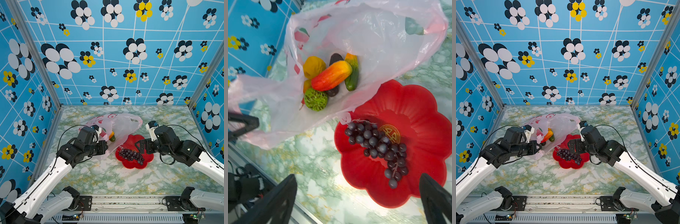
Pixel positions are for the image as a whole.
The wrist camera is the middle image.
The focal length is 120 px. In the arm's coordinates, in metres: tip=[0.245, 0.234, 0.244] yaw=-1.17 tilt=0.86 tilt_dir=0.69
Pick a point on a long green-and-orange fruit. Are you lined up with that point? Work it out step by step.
Long green-and-orange fruit: at (352, 75)
Spot straight below the gripper: (385, 165)
Gap right in the picture ≈ -0.073 m
Gap up in the picture ≈ 0.230 m
Picture right, in the arm's axes = (cos(yaw), sin(yaw)) = (cos(-1.17), sin(-1.17)) = (0.390, -0.921)
Picture up, in the arm's axes = (-sin(yaw), cos(yaw)) = (0.921, 0.390)
Move = gap right · picture right + gap up · picture up = -0.073 · (0.390, -0.921) + 0.230 · (0.921, 0.390) = (0.183, 0.157) m
Target = tip + move = (0.245, 0.234) + (0.183, 0.157) = (0.428, 0.391) m
Length of the move = √(0.183² + 0.157²) = 0.241 m
Lined up (within 0.02 m)? 0.241 ≥ 0.02, so no
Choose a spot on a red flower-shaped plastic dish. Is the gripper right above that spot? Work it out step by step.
Red flower-shaped plastic dish: at (429, 124)
Spot straight below the gripper: (385, 165)
Gap right in the picture ≈ 0.103 m
Gap up in the picture ≈ 0.081 m
Picture right, in the arm's axes = (cos(yaw), sin(yaw)) = (cos(-1.17), sin(-1.17)) = (0.390, -0.921)
Picture up, in the arm's axes = (-sin(yaw), cos(yaw)) = (0.921, 0.390)
Move = gap right · picture right + gap up · picture up = 0.103 · (0.390, -0.921) + 0.081 · (0.921, 0.390) = (0.115, -0.063) m
Target = tip + move = (0.245, 0.234) + (0.115, -0.063) = (0.360, 0.171) m
Length of the move = √(0.115² + (-0.063)²) = 0.131 m
Lined up (within 0.02 m)? 0.131 ≥ 0.02, so no
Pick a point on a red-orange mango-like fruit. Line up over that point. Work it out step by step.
Red-orange mango-like fruit: at (332, 75)
Spot straight below the gripper: (385, 165)
Gap right in the picture ≈ -0.115 m
Gap up in the picture ≈ 0.212 m
Picture right, in the arm's axes = (cos(yaw), sin(yaw)) = (cos(-1.17), sin(-1.17)) = (0.390, -0.921)
Picture up, in the arm's axes = (-sin(yaw), cos(yaw)) = (0.921, 0.390)
Move = gap right · picture right + gap up · picture up = -0.115 · (0.390, -0.921) + 0.212 · (0.921, 0.390) = (0.150, 0.189) m
Target = tip + move = (0.245, 0.234) + (0.150, 0.189) = (0.395, 0.423) m
Length of the move = √(0.150² + 0.189²) = 0.241 m
Lined up already (within 0.02 m)? 0.241 ≥ 0.02, so no
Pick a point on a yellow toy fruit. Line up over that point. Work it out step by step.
Yellow toy fruit: at (314, 66)
Spot straight below the gripper: (385, 165)
Gap right in the picture ≈ -0.173 m
Gap up in the picture ≈ 0.246 m
Picture right, in the arm's axes = (cos(yaw), sin(yaw)) = (cos(-1.17), sin(-1.17)) = (0.390, -0.921)
Picture up, in the arm's axes = (-sin(yaw), cos(yaw)) = (0.921, 0.390)
Move = gap right · picture right + gap up · picture up = -0.173 · (0.390, -0.921) + 0.246 · (0.921, 0.390) = (0.159, 0.255) m
Target = tip + move = (0.245, 0.234) + (0.159, 0.255) = (0.404, 0.489) m
Length of the move = √(0.159² + 0.255²) = 0.301 m
Lined up already (within 0.02 m)? 0.301 ≥ 0.02, so no
